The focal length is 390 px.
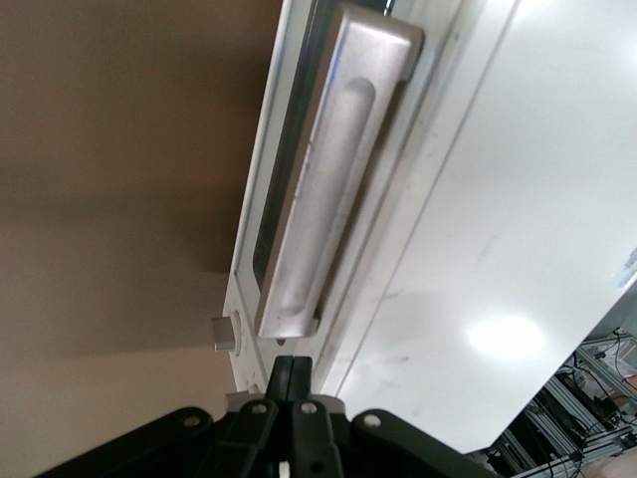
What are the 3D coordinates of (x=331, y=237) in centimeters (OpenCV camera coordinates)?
(0.3, -0.1, 14.8)

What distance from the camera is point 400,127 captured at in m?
0.124

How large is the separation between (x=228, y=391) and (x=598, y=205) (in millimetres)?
457

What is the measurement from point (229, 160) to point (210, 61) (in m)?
0.077

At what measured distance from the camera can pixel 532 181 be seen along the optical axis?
0.476ft

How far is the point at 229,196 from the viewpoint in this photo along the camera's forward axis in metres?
0.334

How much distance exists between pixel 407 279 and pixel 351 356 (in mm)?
45

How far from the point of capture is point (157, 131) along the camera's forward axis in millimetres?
282

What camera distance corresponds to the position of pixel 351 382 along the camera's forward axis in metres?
0.183

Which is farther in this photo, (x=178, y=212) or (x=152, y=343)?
(x=152, y=343)

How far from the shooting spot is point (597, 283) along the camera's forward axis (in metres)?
0.218

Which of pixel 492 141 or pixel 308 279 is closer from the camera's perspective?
pixel 492 141

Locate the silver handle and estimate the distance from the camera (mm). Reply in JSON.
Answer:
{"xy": [333, 168], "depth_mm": 132}

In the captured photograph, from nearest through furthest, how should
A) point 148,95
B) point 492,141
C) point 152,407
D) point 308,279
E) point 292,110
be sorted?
point 492,141
point 308,279
point 292,110
point 148,95
point 152,407

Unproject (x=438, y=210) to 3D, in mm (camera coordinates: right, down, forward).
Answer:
(41, -10, 137)

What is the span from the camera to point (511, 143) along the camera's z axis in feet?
0.427

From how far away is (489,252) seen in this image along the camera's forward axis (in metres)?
0.162

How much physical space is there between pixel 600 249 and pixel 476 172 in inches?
4.47
